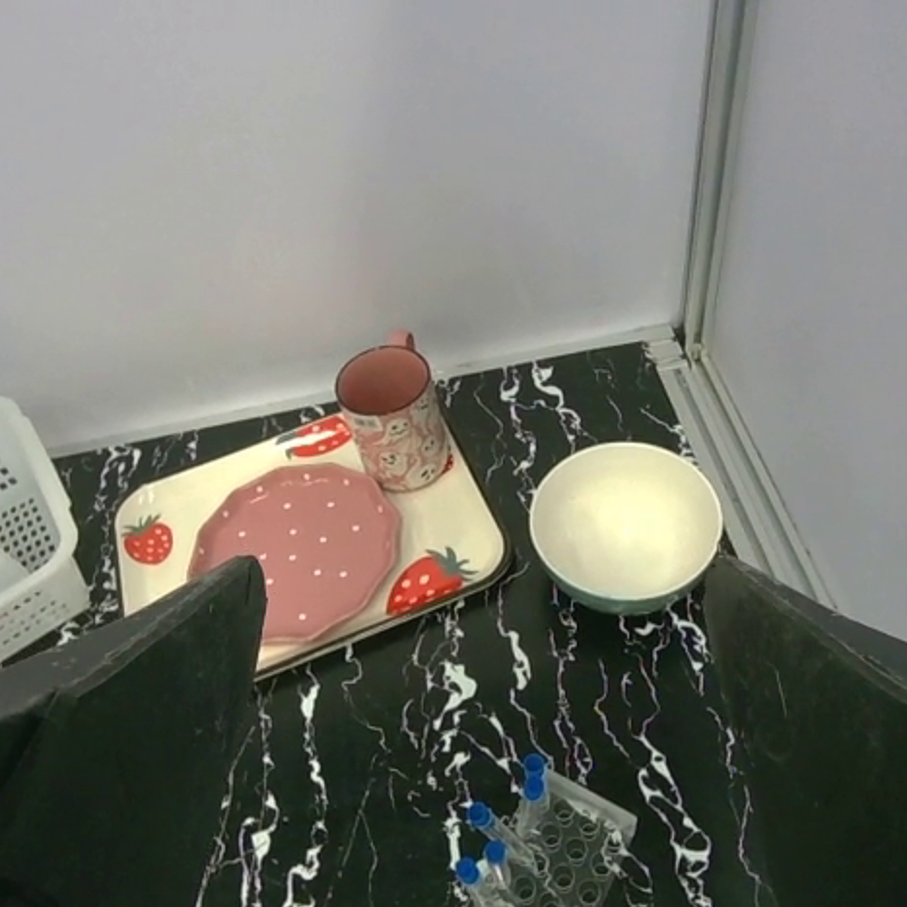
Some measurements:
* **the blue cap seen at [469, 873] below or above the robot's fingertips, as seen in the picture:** below
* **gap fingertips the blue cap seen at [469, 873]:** 38.1 centimeters
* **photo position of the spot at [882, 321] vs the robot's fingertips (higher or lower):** higher
